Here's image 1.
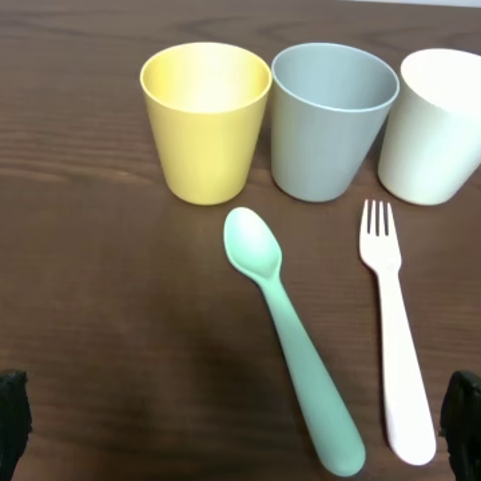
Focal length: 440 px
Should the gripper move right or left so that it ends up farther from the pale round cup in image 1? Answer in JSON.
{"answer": "left"}
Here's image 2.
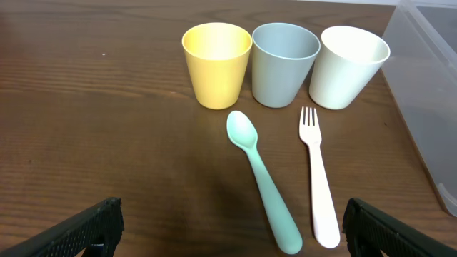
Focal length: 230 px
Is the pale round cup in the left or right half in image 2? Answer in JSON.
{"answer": "right"}
